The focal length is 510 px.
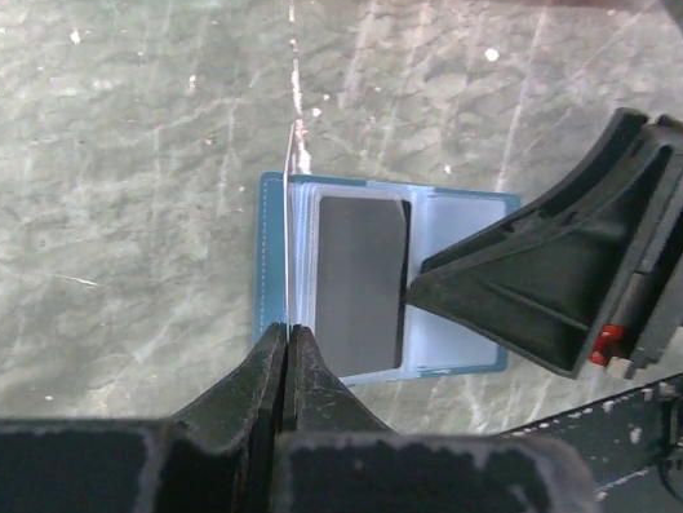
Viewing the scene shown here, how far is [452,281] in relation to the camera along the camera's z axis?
0.766 ft

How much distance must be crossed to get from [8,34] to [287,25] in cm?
11.4

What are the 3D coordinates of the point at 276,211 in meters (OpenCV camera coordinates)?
(-0.029, -0.020, 0.229)

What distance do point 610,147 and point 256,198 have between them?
0.510 feet

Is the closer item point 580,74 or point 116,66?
point 116,66

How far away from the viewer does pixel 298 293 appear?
236mm

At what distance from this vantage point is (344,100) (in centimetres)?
25.0

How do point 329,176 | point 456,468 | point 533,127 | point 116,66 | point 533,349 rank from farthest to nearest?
point 533,127, point 329,176, point 533,349, point 116,66, point 456,468

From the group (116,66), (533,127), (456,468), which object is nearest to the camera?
(456,468)

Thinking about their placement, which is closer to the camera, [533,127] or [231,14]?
[231,14]

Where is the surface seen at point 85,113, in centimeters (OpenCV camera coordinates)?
(-10.3, -5.8, 20.0)

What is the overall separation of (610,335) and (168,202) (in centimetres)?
19.4

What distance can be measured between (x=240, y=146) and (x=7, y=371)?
0.136 m

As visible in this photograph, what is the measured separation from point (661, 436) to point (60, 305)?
417 millimetres

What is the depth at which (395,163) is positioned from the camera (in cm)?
26.6

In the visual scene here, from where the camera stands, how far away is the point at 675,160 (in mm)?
177

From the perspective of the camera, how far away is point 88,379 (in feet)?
0.684

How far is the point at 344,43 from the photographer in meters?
0.247

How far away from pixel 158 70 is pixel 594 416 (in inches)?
13.57

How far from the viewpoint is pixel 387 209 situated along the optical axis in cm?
25.5

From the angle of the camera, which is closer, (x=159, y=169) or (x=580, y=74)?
(x=159, y=169)

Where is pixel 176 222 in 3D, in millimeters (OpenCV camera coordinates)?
(-73, -15, 220)

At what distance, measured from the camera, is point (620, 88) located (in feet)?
1.092
